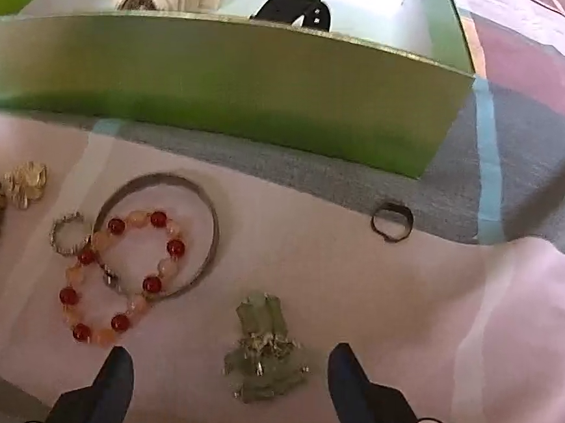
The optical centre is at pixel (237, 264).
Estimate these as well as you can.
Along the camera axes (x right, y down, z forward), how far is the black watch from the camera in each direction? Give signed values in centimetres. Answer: (3.0, -12.0, 16.7)
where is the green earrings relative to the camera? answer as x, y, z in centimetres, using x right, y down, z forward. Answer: (1.1, 3.8, 15.4)
